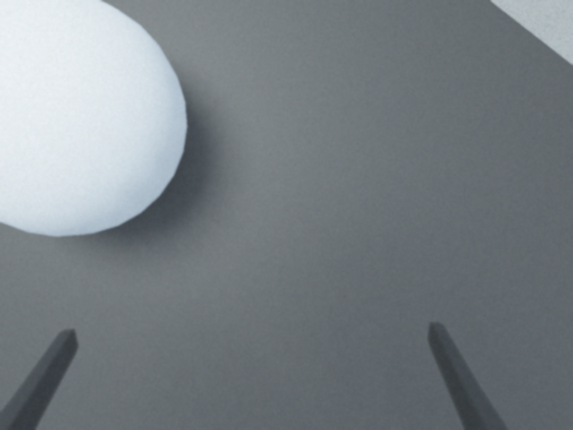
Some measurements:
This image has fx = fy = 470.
Operator: If I'm looking through this camera, how far away is the ball at x=82, y=116 in cm?
Robot: 9.5
Operator: Seen from the camera, which is farther off, the spot at x=571, y=386 or the spot at x=155, y=146?
Robot: spot at x=571, y=386
Operator: What's the range from the camera to the spot at x=403, y=361 in cm?
Robot: 15.8
Operator: What's the distance between the spot at x=327, y=52 and the ball at x=82, y=116 in cm?
Robot: 8.8
